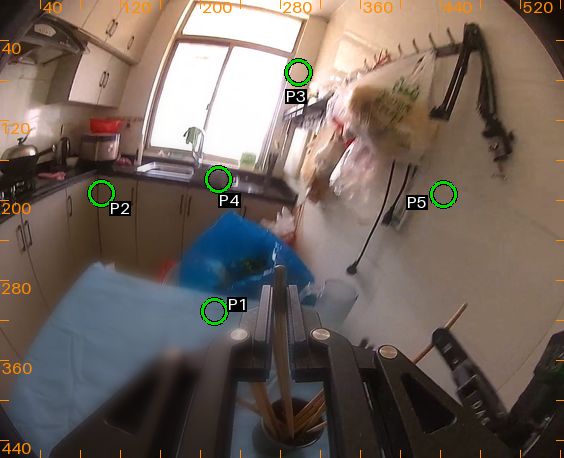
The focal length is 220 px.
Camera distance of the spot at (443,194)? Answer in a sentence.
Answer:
Its depth is about 15.3 inches.
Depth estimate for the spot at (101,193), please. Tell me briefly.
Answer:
44.2 inches or so.
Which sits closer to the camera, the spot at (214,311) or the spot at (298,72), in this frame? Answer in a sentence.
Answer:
It looks like the spot at (214,311) is nearer.
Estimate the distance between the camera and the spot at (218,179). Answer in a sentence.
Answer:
It's 55.8 inches away.
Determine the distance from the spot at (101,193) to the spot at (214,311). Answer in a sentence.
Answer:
It's about 53.8 inches.
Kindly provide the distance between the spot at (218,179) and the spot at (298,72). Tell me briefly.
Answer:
48.1 inches
